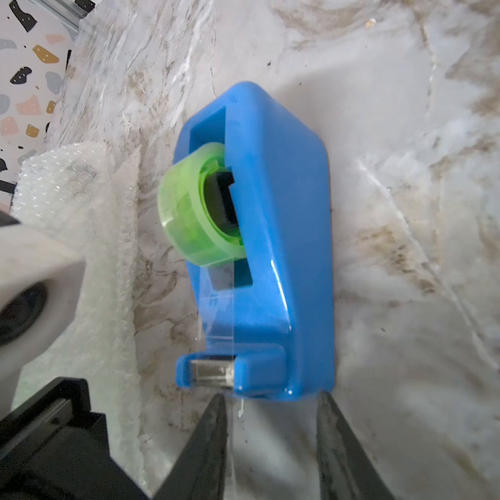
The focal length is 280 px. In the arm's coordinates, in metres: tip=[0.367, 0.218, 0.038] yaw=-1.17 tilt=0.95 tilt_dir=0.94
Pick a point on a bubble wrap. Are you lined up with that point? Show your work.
Bubble wrap: at (76, 191)
Spot straight below the gripper: (274, 407)
Error right in the picture ~ -0.181 m
Error up in the picture ~ 0.126 m
Picture right, in the arm's axes = (cos(yaw), sin(yaw)) = (cos(-1.17), sin(-1.17)) = (0.390, -0.921)
Picture up, in the arm's axes = (-sin(yaw), cos(yaw)) = (0.921, 0.390)
Move = error right * picture right + error up * picture up = -0.181 * (0.390, -0.921) + 0.126 * (0.921, 0.390) = (0.045, 0.216) m
New position = tip + move = (0.367, 0.218) + (0.045, 0.216) = (0.412, 0.434) m
Length of the move = sqrt(0.045**2 + 0.216**2) = 0.221 m
Lined up (within 0.02 m)? 0.221 >= 0.02, so no
